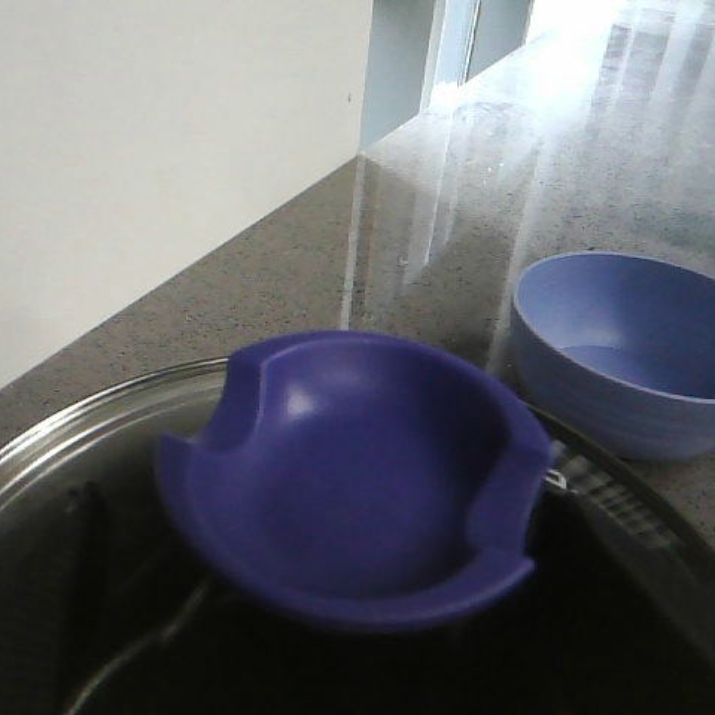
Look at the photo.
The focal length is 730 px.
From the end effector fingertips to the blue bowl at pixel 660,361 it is 396 millimeters.
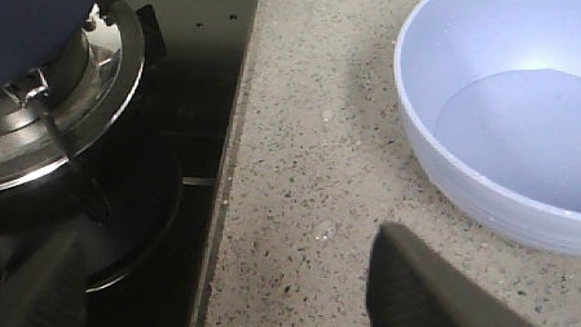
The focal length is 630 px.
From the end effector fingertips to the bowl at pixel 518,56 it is 278 millimeters.
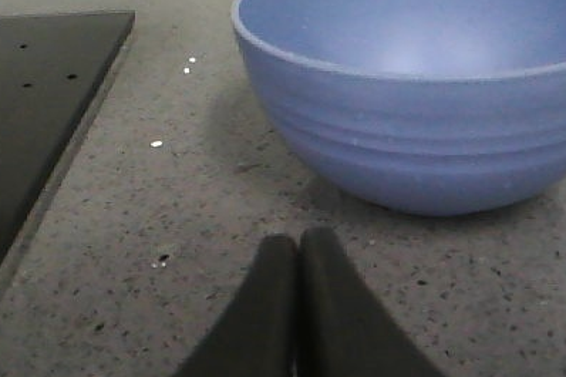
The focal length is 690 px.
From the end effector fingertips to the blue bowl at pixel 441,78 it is 89 millimeters.
